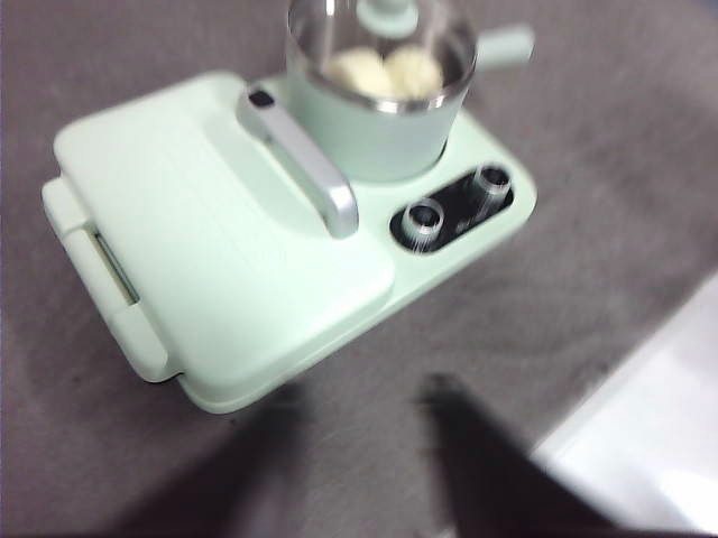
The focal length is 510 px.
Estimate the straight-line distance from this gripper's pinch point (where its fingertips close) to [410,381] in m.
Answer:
0.31

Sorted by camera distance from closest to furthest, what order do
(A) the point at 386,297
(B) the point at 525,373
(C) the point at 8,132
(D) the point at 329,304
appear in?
(D) the point at 329,304 → (A) the point at 386,297 → (B) the point at 525,373 → (C) the point at 8,132

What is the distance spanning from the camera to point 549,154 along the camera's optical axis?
590mm

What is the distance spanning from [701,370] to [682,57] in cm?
49.4

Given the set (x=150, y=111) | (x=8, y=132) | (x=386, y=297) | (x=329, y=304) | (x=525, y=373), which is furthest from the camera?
(x=8, y=132)

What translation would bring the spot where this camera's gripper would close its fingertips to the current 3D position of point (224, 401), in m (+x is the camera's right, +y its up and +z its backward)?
(-0.094, -0.057, -0.210)

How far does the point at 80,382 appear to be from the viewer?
38.6cm

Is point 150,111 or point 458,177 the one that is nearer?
point 150,111

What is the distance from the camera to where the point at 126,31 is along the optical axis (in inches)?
23.18

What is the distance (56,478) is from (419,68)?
0.41 meters

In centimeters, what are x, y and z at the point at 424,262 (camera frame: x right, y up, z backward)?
(4.7, 0.6, -41.7)

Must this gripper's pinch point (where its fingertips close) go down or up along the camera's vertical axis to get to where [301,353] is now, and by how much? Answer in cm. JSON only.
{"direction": "down", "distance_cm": 2.7}

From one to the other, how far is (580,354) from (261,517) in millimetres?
428

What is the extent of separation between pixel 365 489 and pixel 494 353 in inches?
6.32

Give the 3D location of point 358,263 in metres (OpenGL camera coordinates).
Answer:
(-0.007, 0.004, -0.366)

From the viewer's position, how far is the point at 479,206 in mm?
452

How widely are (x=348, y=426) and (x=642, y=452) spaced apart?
24.4 centimetres

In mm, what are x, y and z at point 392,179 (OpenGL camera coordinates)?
(22, 80, -451)

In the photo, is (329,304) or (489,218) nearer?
(329,304)

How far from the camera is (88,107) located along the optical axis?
1.719 feet

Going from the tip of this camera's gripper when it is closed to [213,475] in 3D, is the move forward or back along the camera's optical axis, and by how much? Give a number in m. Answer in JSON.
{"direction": "back", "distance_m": 0.043}

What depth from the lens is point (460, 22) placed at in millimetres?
437

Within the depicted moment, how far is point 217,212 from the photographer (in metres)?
0.37

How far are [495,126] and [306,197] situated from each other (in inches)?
12.29

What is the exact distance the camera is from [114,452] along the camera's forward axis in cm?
36.5

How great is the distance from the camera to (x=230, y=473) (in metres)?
0.08
